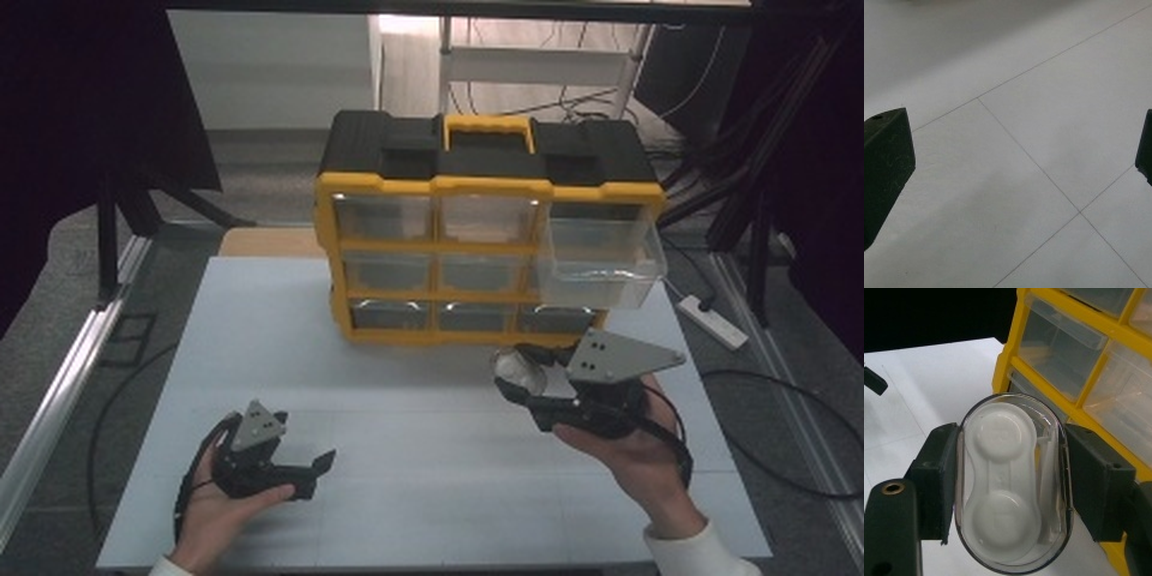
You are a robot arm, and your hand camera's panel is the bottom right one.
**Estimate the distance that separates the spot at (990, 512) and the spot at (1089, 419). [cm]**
Around 23 centimeters.

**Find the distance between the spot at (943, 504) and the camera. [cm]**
Around 7 centimeters.

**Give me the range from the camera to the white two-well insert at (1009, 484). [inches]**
Around 3 inches.

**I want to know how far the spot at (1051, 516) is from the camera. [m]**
Around 0.09 meters.

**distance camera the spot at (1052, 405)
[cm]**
Around 32 centimeters.

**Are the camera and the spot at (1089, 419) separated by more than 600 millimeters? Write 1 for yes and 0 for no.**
0

